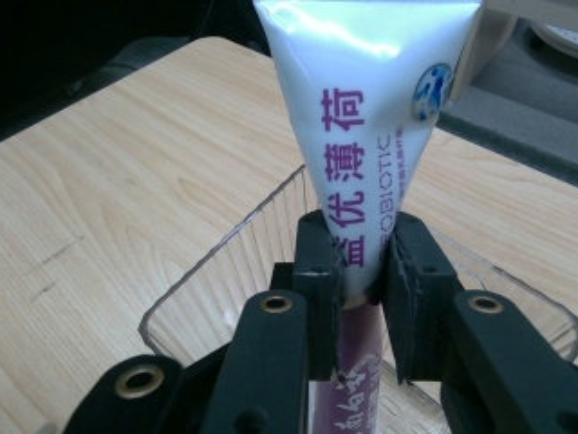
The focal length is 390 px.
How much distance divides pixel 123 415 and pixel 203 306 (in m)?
0.094

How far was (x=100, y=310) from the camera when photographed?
25.1cm

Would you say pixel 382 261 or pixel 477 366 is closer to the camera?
pixel 477 366

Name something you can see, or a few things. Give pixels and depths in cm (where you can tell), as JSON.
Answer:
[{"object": "tube", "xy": [365, 136], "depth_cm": 7.6}, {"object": "clear bin", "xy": [214, 272]}]

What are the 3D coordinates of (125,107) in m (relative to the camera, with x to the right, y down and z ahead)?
(-0.154, -0.104, 0.384)

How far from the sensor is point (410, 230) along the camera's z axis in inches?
3.54

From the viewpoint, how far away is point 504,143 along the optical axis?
118.6cm

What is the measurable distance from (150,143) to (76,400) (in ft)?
0.683

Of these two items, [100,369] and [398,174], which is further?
[100,369]

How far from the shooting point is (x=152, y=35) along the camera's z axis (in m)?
1.574

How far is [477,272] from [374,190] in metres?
0.071

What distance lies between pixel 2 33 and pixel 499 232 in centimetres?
145.2

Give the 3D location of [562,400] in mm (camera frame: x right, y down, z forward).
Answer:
(35, 24, 47)

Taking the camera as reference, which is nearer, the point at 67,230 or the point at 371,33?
the point at 371,33

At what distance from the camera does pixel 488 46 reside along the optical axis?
1.345 metres

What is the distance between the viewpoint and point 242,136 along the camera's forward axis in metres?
0.350

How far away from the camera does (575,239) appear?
26.0cm

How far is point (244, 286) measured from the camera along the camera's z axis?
0.531ft
